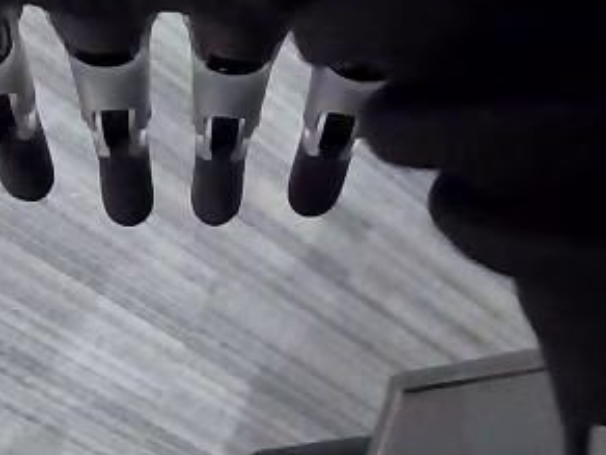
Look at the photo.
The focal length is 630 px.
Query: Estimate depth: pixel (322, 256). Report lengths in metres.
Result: ~0.742 metres.
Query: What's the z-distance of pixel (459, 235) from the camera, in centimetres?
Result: ~6.5 centimetres.
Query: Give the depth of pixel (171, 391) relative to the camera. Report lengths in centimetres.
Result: ~61.2 centimetres.
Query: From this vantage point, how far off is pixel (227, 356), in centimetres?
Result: ~65.2 centimetres.
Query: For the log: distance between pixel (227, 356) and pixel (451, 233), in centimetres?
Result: ~60.9 centimetres.
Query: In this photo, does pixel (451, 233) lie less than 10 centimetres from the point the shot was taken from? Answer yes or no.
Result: Yes.
